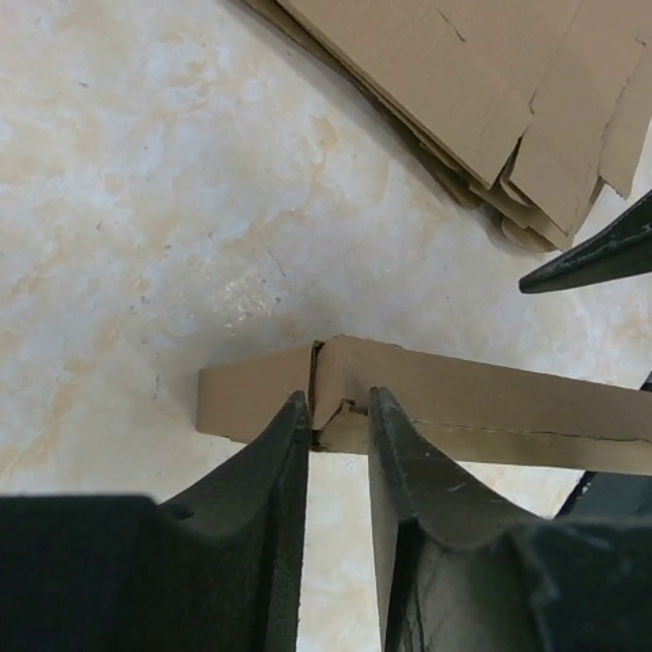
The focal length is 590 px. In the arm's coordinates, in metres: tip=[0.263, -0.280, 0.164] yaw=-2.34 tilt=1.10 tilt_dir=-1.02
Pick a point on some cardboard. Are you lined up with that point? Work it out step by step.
Cardboard: at (501, 414)
Going straight down, the gripper lands at: (330, 403)
Gap right in the image ≈ 0.053 m
Gap up in the image ≈ -0.003 m
Image right, in the arm's axes = (cos(yaw), sin(yaw)) = (cos(-2.34), sin(-2.34)) = (-0.696, -0.718)
Image up, in the arm's axes = (-sin(yaw), cos(yaw)) = (0.718, -0.696)
Move = gap right × image right + gap up × image up = 0.053 × (-0.696, -0.718) + (-0.003) × (0.718, -0.696) = (-0.039, -0.036) m
New position = tip + move = (0.263, -0.280) + (-0.039, -0.036) = (0.224, -0.316) m
Length of the move = √((-0.039)² + (-0.036)²) = 0.053 m
Lined up (within 0.02 m)? 0.053 ≥ 0.02, so no
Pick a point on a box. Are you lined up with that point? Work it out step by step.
Box: at (516, 82)
Going straight down, the gripper lands at: (330, 403)
Gap right in the image ≈ 0.177 m
Gap up in the image ≈ 0.206 m
Image right, in the arm's axes = (cos(yaw), sin(yaw)) = (cos(-2.34), sin(-2.34)) = (-0.696, -0.718)
Image up, in the arm's axes = (-sin(yaw), cos(yaw)) = (0.718, -0.696)
Move = gap right × image right + gap up × image up = 0.177 × (-0.696, -0.718) + 0.206 × (0.718, -0.696) = (0.025, -0.270) m
New position = tip + move = (0.263, -0.280) + (0.025, -0.270) = (0.288, -0.550) m
Length of the move = √(0.025² + (-0.270)²) = 0.271 m
Lined up (within 0.02 m)? 0.271 ≥ 0.02, so no
